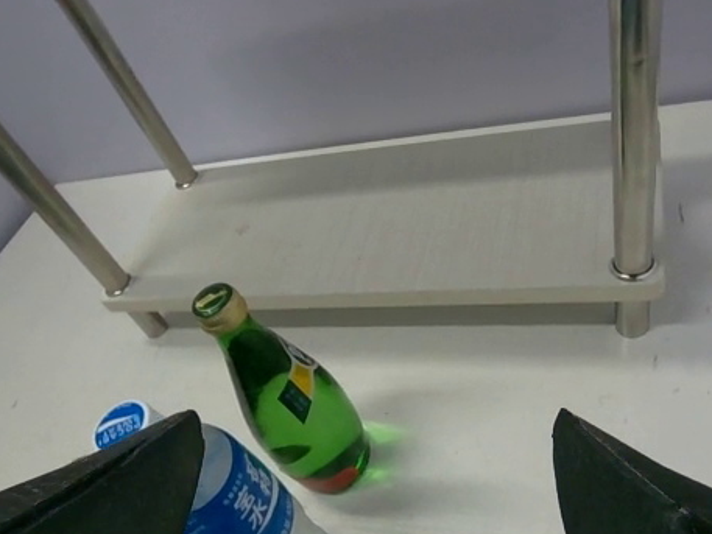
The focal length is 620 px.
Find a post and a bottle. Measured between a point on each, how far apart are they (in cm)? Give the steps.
Post: pixel (627, 201), depth ≈ 37.0 cm
Bottle: pixel (301, 418), depth ≈ 38.3 cm
Difference in the image plane ≈ 23.9 cm
Depth difference = 38.3 - 37.0 = 1.3 cm
Total distance = sqrt(difference in the image plane^2 + depth difference^2) = sqrt(23.9^2 + 1.3^2) = 23.9 cm
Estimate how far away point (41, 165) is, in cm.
90.1
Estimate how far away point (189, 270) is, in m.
0.57
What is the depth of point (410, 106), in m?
0.69
